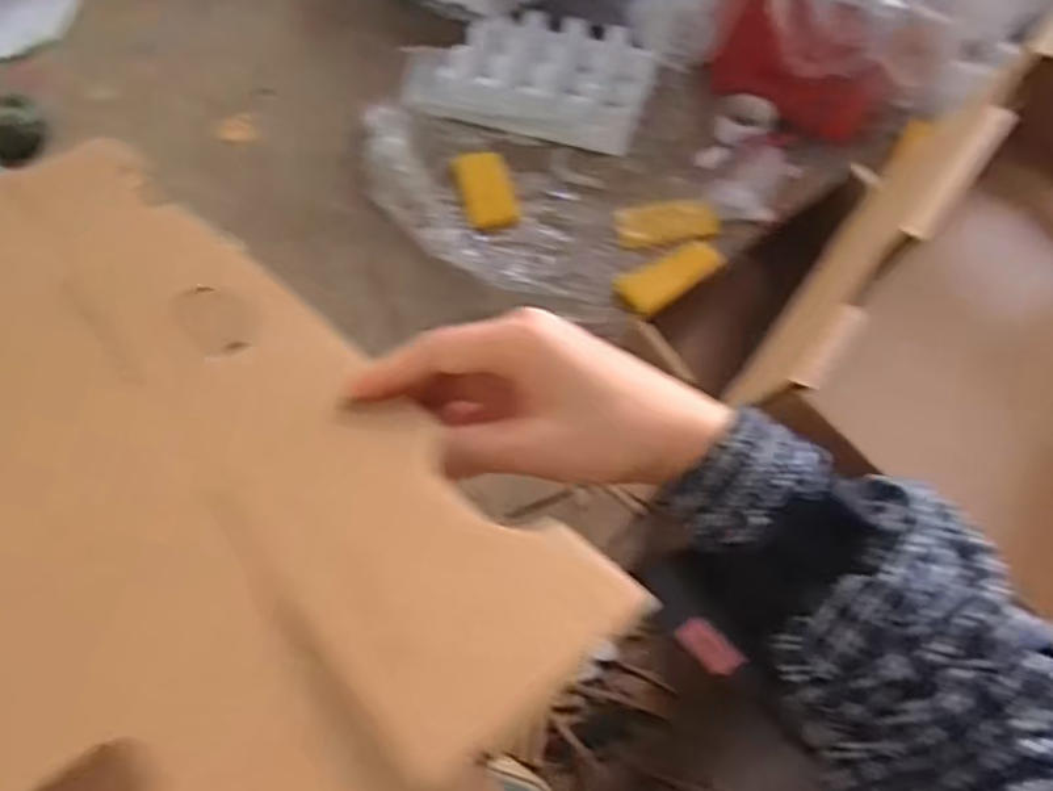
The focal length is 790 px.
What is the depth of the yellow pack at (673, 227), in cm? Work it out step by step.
Endpoints: (615, 230), (718, 216)
Real size ≈ 14.6 cm
Apparent size = √((718 − 615)² + (230 − 216)²) = 104 px
Distance from the camera = focal length × real size / apparent size = 790 × 14.6 / 104 = 110.9 cm
